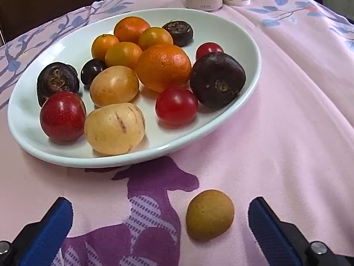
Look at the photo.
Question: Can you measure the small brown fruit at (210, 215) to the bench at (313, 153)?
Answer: A string stretched from the small brown fruit at (210, 215) to the bench at (313, 153) would measure 10.1 centimetres.

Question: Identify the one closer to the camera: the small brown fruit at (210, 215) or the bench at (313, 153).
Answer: Of the two, the small brown fruit at (210, 215) and the bench at (313, 153), the one nearest the camera is the small brown fruit.

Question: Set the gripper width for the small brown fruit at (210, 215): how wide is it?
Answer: Width-wise, the small brown fruit at (210, 215) comes in at 2.9 centimetres.

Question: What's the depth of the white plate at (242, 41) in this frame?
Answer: The z-distance from the camera to the white plate at (242, 41) is 20.7 centimetres.

